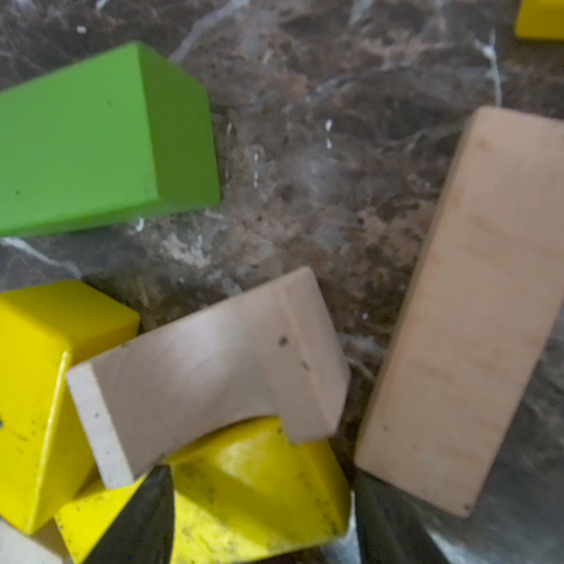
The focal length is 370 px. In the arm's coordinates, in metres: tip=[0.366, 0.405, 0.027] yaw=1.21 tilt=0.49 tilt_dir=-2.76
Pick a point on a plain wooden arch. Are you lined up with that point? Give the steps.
Plain wooden arch: pixel (205, 368)
Going straight down, the gripper lands at: (265, 482)
Gap right in the picture ≈ -0.016 m
Gap up in the picture ≈ 0.027 m
Picture right, in the arm's axes = (cos(yaw), sin(yaw)) = (cos(1.21), sin(1.21)) = (0.353, 0.936)
Picture up, in the arm's axes = (-sin(yaw), cos(yaw)) = (-0.936, 0.353)
Move = gap right · picture right + gap up · picture up = -0.016 · (0.353, 0.936) + 0.027 · (-0.936, 0.353) = (-0.031, -0.005) m
Target = tip + move = (0.366, 0.405) + (-0.031, -0.005) = (0.335, 0.400) m
Length of the move = √((-0.031)² + (-0.005)²) = 0.031 m
Lined up (within 0.02 m)? 0.031 ≥ 0.02, so no
